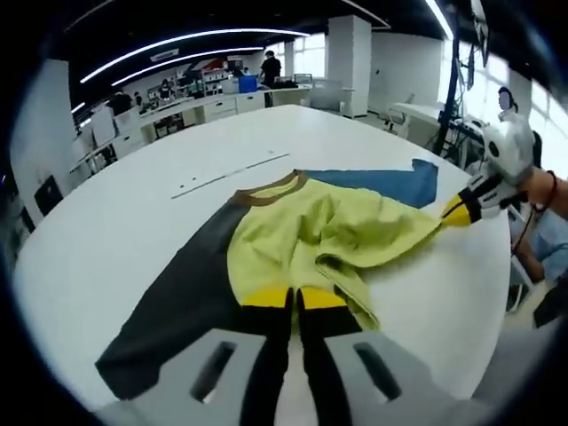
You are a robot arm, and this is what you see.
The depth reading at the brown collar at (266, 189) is 0.33 meters.
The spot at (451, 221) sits 0.20 meters from the camera.
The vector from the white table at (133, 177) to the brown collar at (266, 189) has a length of 0.45 meters.
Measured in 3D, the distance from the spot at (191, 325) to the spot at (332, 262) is 0.17 meters.
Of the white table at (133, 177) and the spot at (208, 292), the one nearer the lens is the spot at (208, 292).
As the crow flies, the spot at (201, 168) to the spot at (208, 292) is 0.33 meters.
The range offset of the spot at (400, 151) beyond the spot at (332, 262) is 0.30 meters.
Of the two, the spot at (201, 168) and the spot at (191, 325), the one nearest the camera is the spot at (191, 325).
